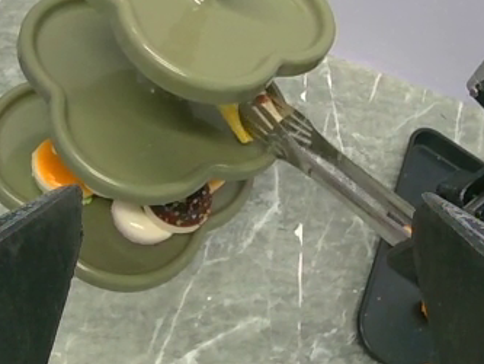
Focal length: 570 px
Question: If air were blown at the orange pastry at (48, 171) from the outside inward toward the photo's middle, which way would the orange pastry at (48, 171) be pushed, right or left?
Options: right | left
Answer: right

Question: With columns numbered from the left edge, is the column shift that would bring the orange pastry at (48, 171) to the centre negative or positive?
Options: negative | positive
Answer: positive

